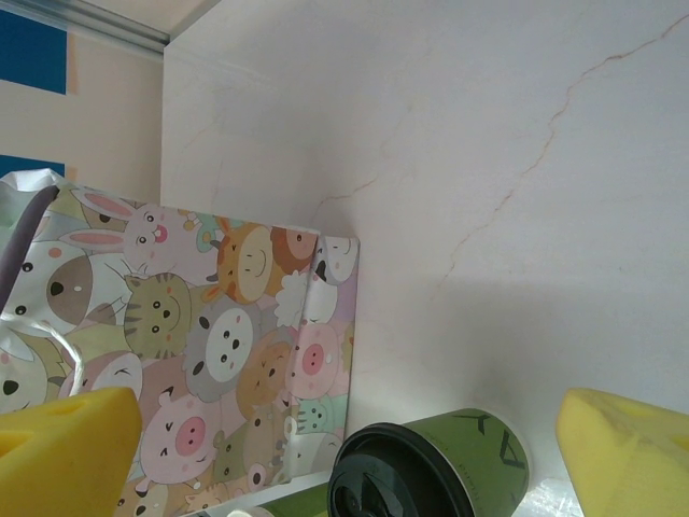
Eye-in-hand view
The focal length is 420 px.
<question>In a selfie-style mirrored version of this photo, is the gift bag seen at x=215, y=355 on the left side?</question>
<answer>No</answer>
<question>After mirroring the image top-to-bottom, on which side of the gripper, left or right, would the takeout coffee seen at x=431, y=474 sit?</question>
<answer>Right</answer>
